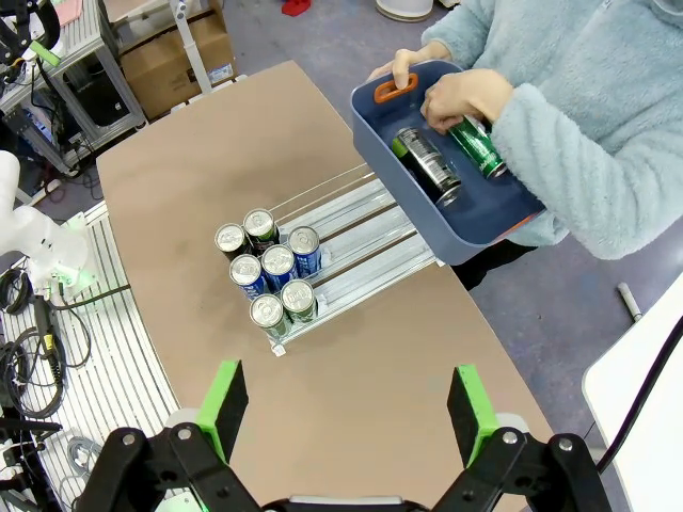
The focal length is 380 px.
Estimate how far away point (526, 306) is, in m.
1.68
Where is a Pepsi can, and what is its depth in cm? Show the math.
Location: (304, 240)
Edge pixels: (293, 254), (320, 246)
Size in the image = √((320 − 293)² + (254 − 246)²) = 28 px
Actual size ≈ 4.5 cm
Distance = focal length × actual size ÷ size in the image = 380 × 4.5 ÷ 28 = 61.1 cm
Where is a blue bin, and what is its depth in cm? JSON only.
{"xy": [496, 205], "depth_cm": 55.1}
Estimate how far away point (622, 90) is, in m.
0.37
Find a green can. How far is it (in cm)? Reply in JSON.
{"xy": [471, 136], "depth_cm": 52.8}
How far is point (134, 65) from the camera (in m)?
1.62
